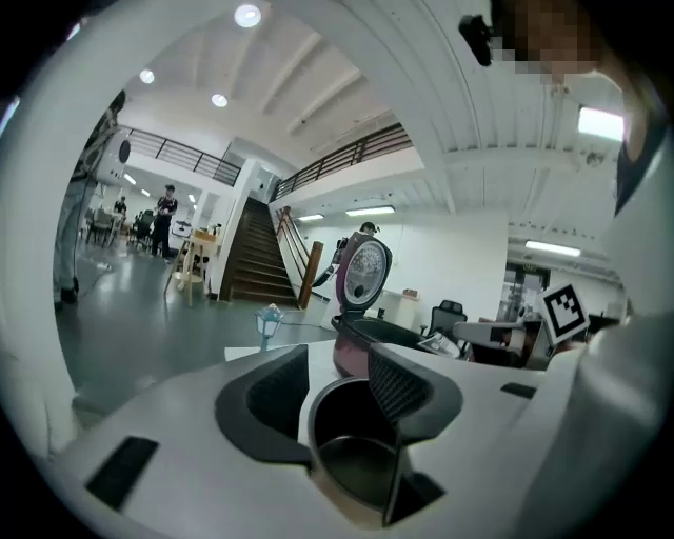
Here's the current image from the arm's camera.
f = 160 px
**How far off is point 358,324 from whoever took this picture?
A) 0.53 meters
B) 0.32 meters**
A

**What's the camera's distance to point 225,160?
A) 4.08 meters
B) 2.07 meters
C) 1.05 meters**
A

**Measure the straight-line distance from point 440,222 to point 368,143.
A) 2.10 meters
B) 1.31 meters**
A

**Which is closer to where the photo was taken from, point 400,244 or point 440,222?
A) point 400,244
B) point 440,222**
B

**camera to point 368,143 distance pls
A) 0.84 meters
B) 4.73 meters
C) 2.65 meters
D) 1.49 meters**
C

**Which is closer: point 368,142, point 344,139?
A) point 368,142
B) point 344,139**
A

